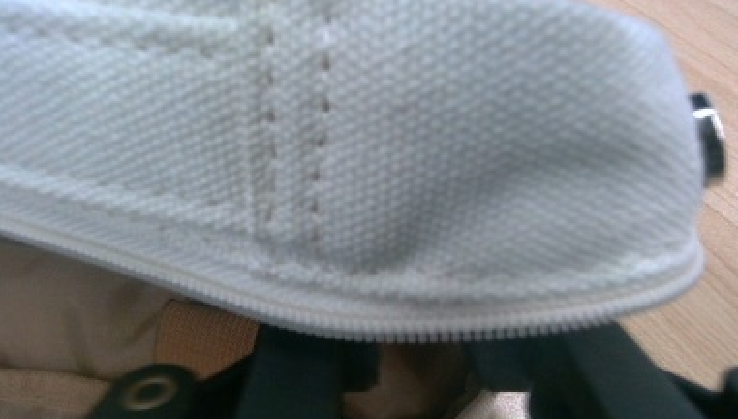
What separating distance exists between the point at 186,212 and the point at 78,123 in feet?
0.07

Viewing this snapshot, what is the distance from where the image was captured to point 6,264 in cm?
10.0

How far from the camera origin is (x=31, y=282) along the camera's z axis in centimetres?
9.8

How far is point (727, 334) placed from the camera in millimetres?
108

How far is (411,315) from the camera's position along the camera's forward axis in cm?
6.0

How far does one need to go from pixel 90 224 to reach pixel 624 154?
78mm

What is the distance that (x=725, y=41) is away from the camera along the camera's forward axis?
153 millimetres

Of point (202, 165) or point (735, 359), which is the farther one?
point (735, 359)

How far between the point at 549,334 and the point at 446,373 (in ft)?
0.10

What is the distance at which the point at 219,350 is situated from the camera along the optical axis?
8.8 cm

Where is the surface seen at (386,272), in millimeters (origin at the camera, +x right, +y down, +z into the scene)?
(3, 9, 61)

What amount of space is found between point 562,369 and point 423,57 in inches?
1.84

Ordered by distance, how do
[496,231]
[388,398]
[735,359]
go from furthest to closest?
[735,359] > [388,398] > [496,231]

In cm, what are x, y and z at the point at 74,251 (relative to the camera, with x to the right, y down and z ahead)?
(-4.7, 0.7, 6.8)

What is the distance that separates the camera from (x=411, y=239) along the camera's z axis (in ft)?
0.19

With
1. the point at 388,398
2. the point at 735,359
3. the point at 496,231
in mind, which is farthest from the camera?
the point at 735,359

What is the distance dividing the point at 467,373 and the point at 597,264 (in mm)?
40

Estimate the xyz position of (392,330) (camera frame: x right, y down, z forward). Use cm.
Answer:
(0.3, 1.7, 6.0)

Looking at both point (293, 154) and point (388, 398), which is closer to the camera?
point (293, 154)

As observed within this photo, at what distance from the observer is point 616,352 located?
0.06 meters

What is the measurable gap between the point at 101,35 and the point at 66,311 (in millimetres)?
66

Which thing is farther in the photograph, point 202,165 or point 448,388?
point 448,388

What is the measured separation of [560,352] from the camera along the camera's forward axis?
0.06 meters
